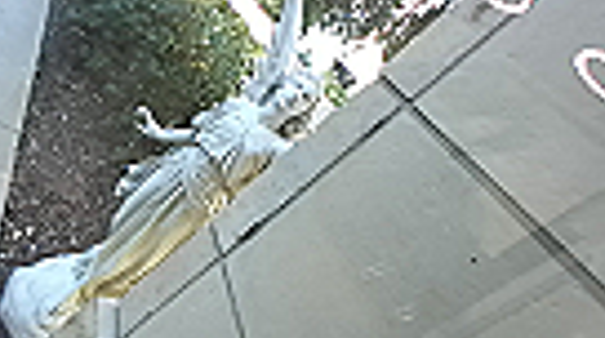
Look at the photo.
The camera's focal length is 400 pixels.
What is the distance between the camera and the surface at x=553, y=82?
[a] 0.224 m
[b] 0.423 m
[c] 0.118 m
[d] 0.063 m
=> [b] 0.423 m
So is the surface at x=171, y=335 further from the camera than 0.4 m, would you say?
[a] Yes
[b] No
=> [a] Yes
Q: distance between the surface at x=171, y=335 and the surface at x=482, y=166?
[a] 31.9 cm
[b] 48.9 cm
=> [b] 48.9 cm
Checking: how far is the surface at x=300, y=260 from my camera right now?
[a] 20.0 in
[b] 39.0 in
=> [a] 20.0 in
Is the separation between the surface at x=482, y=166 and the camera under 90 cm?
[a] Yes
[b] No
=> [a] Yes
